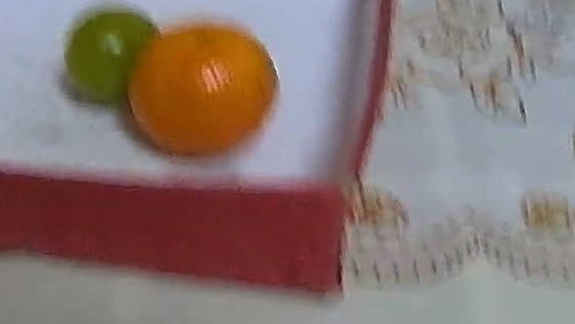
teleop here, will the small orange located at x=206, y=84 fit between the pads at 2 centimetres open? No.
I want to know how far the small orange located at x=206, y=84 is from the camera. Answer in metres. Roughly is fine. Roughly 0.22 metres.
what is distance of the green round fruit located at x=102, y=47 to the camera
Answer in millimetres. Roughly 238 millimetres.
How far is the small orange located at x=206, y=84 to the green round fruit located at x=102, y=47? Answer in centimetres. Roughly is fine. Roughly 4 centimetres.
